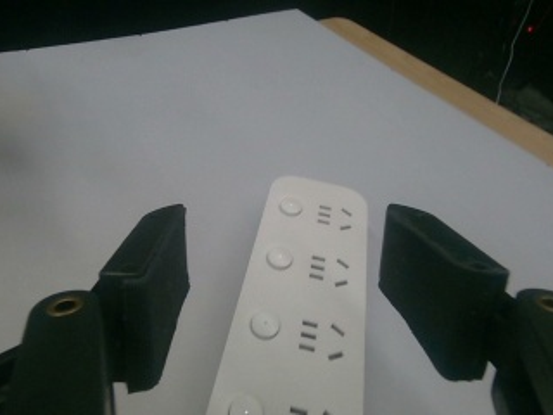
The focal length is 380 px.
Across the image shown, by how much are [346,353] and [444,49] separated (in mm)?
1891

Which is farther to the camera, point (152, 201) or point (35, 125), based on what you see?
point (35, 125)

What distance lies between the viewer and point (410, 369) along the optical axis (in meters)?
0.222

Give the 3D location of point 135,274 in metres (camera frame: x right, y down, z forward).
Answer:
(-0.025, 0.012, 0.066)

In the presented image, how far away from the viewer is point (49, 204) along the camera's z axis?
0.259m

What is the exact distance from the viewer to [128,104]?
1.172 feet

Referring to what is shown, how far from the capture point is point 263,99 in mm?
396

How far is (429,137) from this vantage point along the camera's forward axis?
1.274 ft

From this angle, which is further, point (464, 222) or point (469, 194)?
point (469, 194)

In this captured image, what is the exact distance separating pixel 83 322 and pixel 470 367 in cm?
7.3

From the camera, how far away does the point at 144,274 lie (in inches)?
2.61

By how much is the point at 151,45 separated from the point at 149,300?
45.8 centimetres

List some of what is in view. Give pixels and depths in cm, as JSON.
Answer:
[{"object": "round switch button", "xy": [265, 325], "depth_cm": 18.9}, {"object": "strip", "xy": [303, 293], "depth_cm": 20.6}]

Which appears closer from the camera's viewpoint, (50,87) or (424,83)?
(50,87)

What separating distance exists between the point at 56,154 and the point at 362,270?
254 mm

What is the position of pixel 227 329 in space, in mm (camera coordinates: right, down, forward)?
(-29, 71, 219)

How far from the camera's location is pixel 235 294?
23.5 cm

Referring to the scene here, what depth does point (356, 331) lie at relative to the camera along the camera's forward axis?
0.643ft
